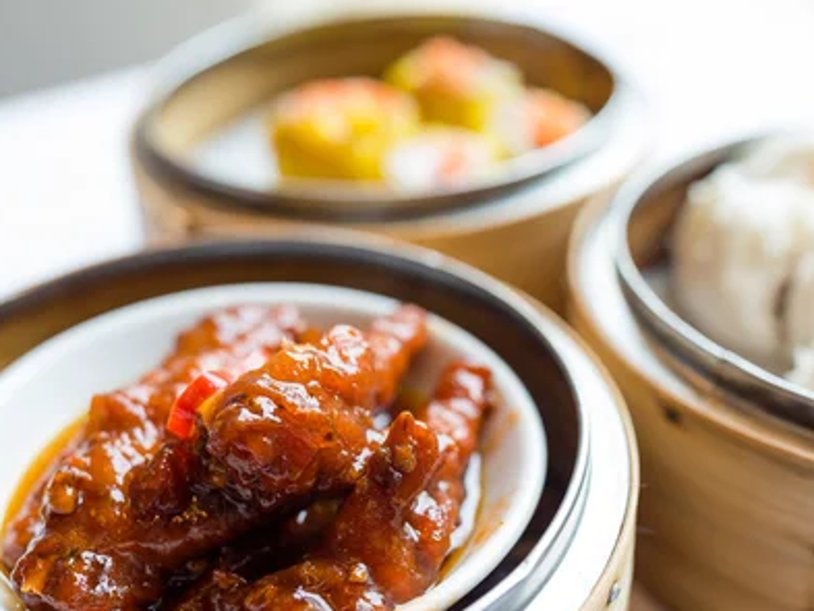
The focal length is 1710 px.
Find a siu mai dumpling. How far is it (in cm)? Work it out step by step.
Pixel: (340, 129)
Endpoints: (272, 141), (417, 112)
Apparent size = √((417 - 272)² + (141 - 112)²) = 148 px
True size ≈ 4.7 cm
Distance = focal length · true size / apparent size = 1710 · 4.7 / 148 = 54.3 cm
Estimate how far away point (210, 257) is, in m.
0.437
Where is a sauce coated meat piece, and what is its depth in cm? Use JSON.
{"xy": [100, 481], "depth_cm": 35.0}
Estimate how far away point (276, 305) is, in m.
0.413
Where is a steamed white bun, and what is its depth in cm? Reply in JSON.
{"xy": [771, 249], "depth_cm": 43.5}
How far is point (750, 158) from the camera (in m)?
0.472
